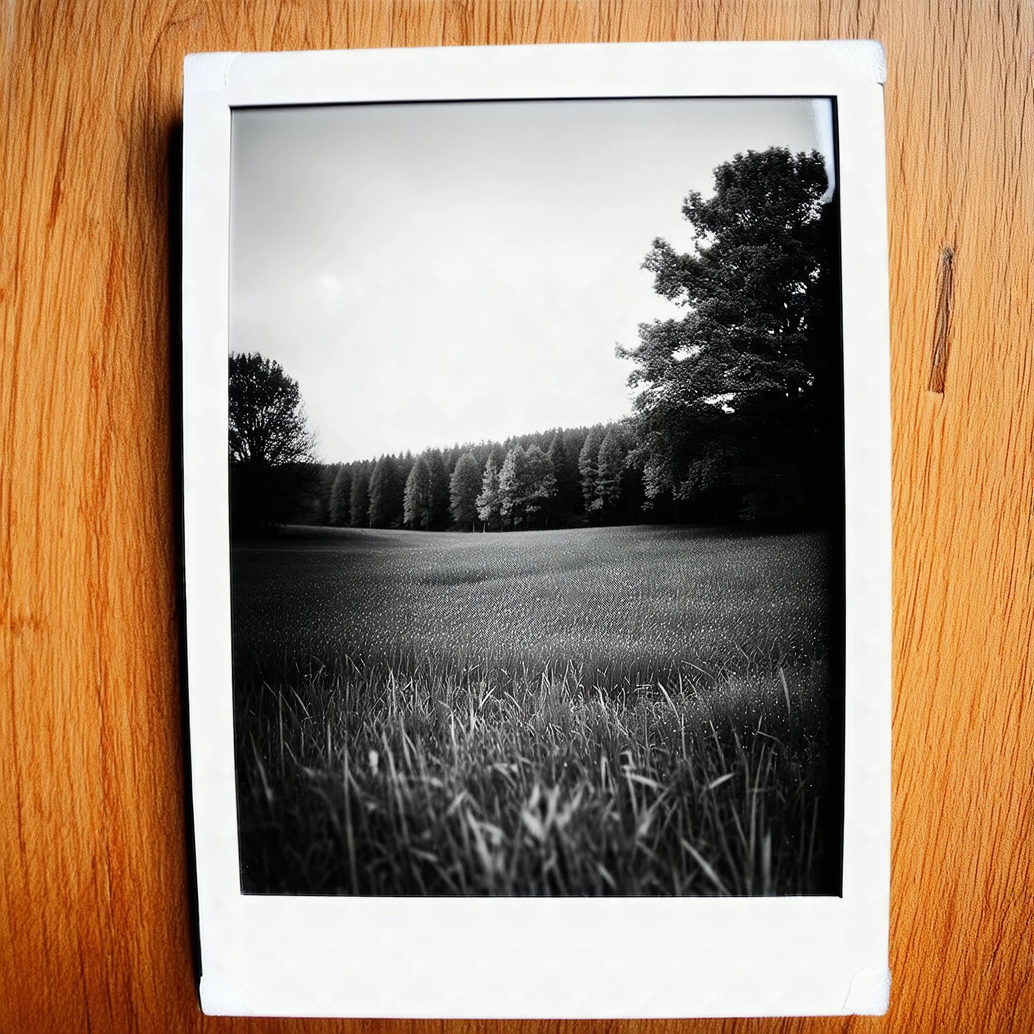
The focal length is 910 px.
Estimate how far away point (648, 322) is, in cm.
9.9
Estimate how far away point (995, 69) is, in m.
0.10
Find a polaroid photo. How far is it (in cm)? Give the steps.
Position in the image: (537, 526)
Endpoints: (530, 49), (544, 1011)
Size in the image = sqrt((544 - 530)^2 + (1011 - 49)^2) = 962 px
Physical size ≈ 10.5 cm
Distance = focal length * physical size / size in the image = 910 * 10.5 / 962 = 9.9 cm
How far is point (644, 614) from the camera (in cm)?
9.9
